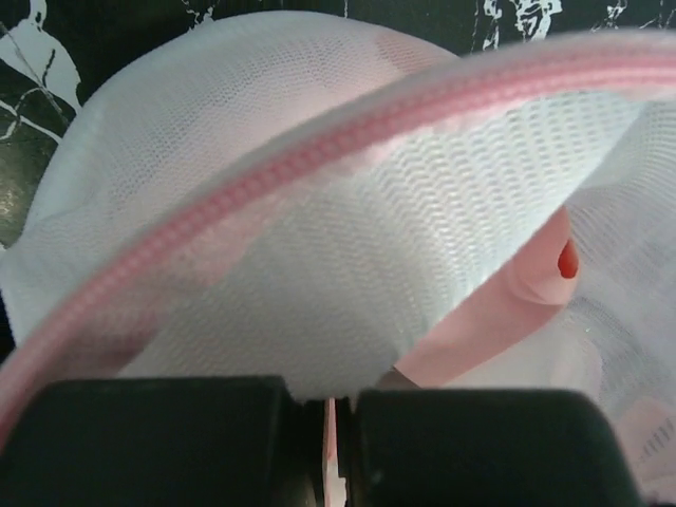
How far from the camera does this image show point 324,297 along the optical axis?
0.063 m

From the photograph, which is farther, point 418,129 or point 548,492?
point 418,129

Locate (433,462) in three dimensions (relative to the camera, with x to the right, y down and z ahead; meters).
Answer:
(0.007, 0.015, 0.030)

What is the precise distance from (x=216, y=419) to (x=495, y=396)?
23 mm

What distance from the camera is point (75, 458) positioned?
0.030 m

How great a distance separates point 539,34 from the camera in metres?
0.178

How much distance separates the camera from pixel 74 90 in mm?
111

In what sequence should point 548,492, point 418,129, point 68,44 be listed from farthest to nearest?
point 68,44 → point 418,129 → point 548,492

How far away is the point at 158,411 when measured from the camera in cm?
3.3

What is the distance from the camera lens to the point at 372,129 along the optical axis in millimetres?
55

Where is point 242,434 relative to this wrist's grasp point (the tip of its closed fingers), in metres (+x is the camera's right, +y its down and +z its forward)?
(-0.006, -0.006, -0.117)

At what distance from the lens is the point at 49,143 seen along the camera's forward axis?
11.4 cm

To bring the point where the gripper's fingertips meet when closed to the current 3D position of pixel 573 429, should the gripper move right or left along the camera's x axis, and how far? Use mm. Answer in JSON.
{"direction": "right", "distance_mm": 20}

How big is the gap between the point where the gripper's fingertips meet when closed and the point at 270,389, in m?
0.114

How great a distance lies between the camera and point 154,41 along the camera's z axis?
0.114 m

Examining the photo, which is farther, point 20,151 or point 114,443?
point 20,151

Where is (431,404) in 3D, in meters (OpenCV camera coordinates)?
(0.007, 0.012, 0.033)

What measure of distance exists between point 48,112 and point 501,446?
0.435 ft

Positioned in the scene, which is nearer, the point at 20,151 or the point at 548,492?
the point at 548,492

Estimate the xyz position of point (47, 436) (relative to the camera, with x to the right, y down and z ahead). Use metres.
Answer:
(-0.023, 0.014, 0.031)

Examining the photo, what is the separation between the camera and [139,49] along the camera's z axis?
113 mm

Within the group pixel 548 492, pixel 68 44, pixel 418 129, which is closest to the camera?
pixel 548 492
